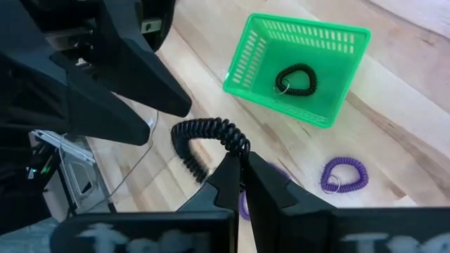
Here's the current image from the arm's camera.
- the black spring keychain @ (302,92) width, estimated: 5 centimetres.
- the green bin @ (283,41) to the black spring keychain @ (302,92) straight line: 8 centimetres.
- camera-to-green bin @ (283,41) distance: 34 centimetres.
